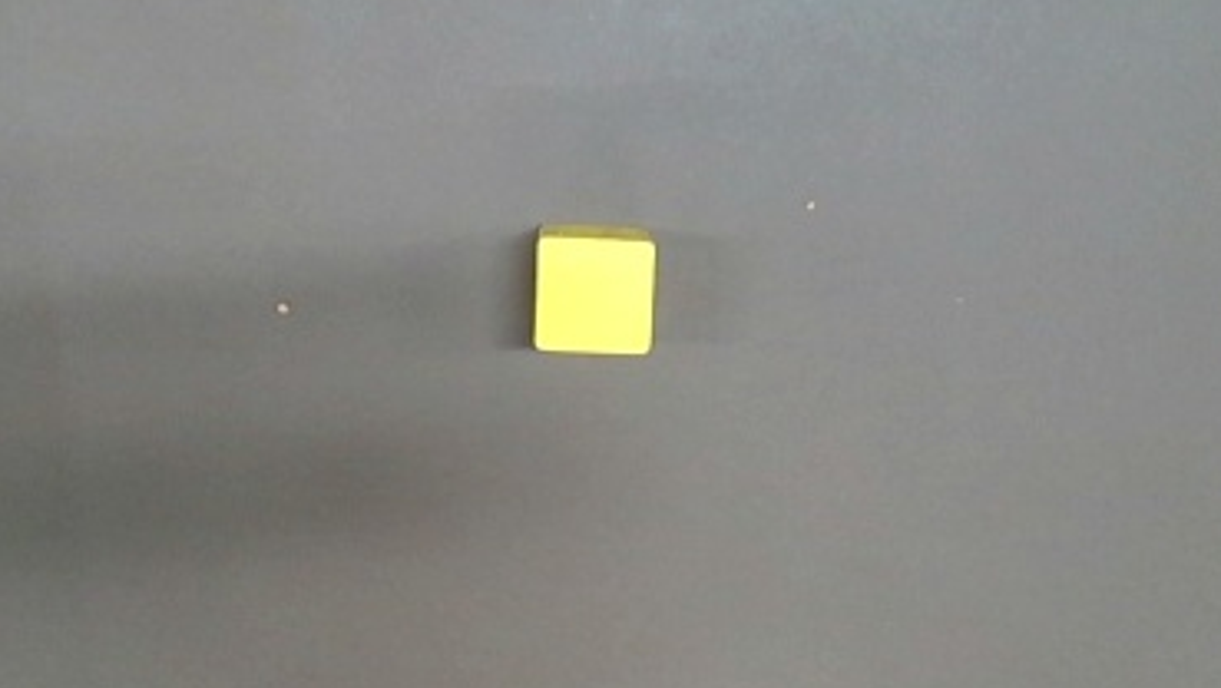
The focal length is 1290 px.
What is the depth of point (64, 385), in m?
0.607
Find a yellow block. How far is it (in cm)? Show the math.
Pixel: (593, 276)
Opposite edges: (592, 351), (597, 229)
Size in the image = sqrt((597 - 592)^2 + (351 - 229)^2) = 122 px
True size ≈ 5.2 cm
Depth = focal length * true size / size in the image = 1290 * 5.2 / 122 = 55.0 cm
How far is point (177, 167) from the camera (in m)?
0.589
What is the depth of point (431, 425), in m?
0.606
